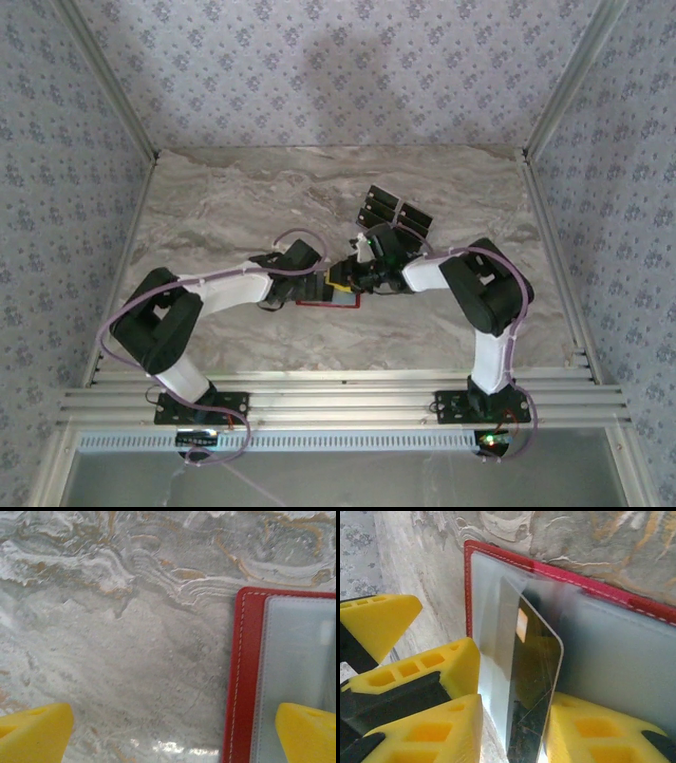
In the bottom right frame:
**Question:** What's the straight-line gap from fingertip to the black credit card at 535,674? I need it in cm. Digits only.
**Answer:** 1.4

